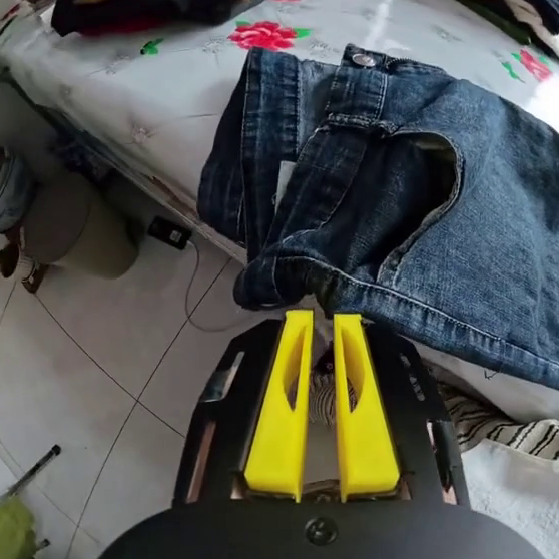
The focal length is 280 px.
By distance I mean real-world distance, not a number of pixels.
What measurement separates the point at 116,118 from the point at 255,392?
367 millimetres

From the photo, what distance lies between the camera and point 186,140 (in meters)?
0.263

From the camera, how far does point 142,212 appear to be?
1.131 m

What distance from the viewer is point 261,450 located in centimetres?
6.5

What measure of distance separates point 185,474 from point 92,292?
52.54 inches

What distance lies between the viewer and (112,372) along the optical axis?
3.494ft

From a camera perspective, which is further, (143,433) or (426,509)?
(143,433)

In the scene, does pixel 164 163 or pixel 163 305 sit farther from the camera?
pixel 163 305

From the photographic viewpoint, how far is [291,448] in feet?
0.212

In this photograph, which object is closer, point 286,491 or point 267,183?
point 286,491

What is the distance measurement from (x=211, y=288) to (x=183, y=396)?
17.20 inches

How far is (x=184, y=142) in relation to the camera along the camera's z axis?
0.867ft

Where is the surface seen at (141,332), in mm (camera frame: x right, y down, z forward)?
(-568, 198, 1085)

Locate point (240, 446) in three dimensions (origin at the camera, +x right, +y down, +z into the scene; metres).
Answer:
(-0.012, 0.043, 0.066)

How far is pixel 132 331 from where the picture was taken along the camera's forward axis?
3.572 feet

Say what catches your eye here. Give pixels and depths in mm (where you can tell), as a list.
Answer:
- flowered bed sheet (165, 75)
- tiled floor (103, 384): 1057 mm
- dark blue jeans (486, 223)

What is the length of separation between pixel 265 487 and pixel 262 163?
22.0cm

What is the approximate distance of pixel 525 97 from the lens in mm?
290
